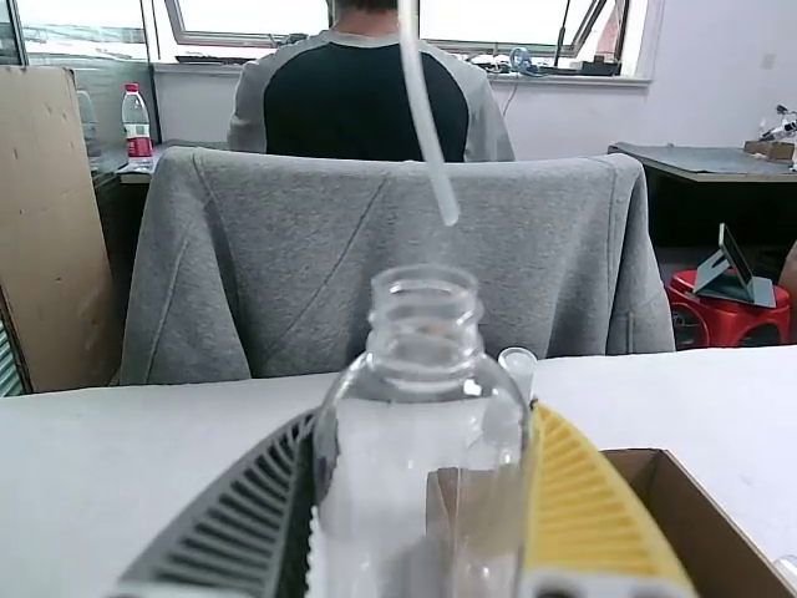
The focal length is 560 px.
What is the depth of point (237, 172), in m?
0.489
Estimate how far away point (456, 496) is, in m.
0.102
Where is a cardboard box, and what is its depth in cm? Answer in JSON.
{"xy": [59, 314], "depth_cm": 106.4}
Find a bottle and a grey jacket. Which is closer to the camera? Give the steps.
Bottle: pixel (421, 432), depth ≈ 10.3 cm
Grey jacket: pixel (264, 248), depth ≈ 51.2 cm
Depths: 10.3 < 51.2
Closer to the camera: bottle
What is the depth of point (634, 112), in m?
2.190
